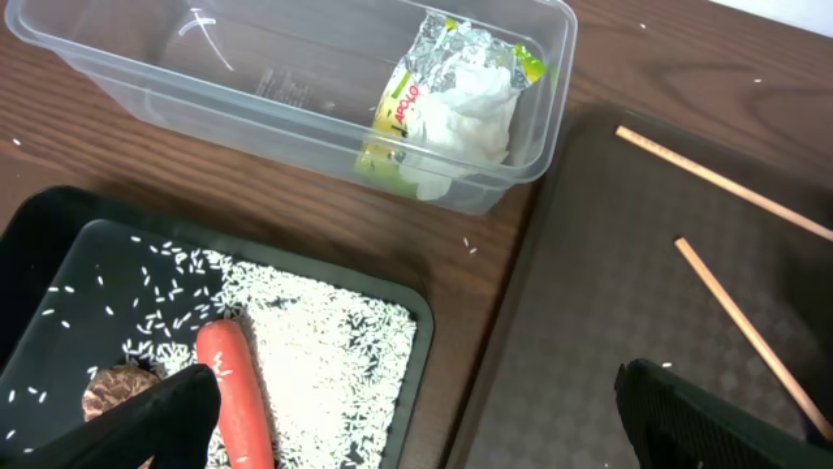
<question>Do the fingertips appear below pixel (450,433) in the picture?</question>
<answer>no</answer>
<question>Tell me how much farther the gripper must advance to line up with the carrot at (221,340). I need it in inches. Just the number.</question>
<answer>5.2</answer>
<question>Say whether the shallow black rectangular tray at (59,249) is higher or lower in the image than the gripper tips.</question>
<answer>higher</answer>
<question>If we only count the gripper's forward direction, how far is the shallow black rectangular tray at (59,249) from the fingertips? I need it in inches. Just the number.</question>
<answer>7.1</answer>
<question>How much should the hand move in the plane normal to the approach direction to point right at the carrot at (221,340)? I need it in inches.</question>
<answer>4.8 left, 3.9 down</answer>
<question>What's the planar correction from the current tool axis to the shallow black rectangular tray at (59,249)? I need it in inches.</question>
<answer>9.7 left, 2.4 down</answer>
